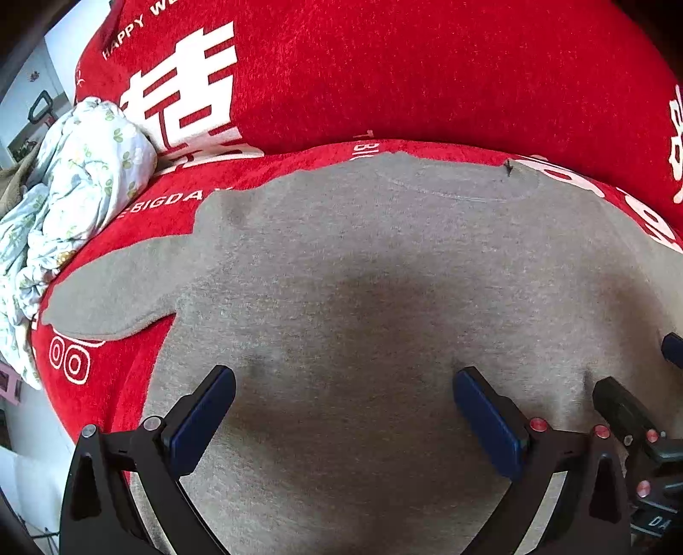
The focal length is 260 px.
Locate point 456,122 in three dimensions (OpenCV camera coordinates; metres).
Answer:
(0.136, -0.203, 0.250)

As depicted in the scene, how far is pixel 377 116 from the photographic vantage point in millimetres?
278

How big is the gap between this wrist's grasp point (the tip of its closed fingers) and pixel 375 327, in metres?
0.023

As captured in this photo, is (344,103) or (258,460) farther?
(344,103)

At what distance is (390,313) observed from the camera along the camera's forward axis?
0.138 m

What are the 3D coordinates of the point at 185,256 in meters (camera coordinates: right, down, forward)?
(-0.161, -0.035, 0.233)

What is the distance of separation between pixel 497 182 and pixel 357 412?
0.747ft

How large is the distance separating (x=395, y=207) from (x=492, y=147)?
0.212 m

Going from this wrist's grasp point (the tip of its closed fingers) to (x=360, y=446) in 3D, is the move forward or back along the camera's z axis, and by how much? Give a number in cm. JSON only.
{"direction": "back", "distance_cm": 2.9}

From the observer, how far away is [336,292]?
151 mm

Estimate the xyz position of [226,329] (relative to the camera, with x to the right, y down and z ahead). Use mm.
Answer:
(-70, 23, 146)

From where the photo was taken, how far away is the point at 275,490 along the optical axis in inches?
3.70

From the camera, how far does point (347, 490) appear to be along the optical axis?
9.0 cm

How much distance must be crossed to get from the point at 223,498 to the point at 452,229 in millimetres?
219

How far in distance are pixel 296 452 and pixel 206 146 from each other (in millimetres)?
471

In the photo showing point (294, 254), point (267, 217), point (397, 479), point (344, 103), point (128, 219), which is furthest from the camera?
point (128, 219)

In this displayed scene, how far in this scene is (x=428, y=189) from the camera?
0.669 feet

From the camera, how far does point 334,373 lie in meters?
0.123

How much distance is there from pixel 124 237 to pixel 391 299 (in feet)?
1.236

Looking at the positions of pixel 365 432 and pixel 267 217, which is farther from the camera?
pixel 267 217

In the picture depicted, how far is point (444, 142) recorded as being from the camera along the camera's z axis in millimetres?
289

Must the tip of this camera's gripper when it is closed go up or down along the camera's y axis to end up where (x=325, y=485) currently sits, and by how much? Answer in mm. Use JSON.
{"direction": "down", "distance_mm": 51}

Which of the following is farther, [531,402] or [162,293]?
[162,293]

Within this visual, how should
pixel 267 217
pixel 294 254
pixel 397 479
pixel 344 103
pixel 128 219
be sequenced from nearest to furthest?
pixel 397 479
pixel 294 254
pixel 267 217
pixel 344 103
pixel 128 219

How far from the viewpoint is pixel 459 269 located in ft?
0.485

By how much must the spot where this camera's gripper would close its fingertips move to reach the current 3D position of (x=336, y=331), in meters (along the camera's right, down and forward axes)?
(-0.004, -0.014, 0.006)

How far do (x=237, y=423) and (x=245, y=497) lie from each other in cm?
4.1
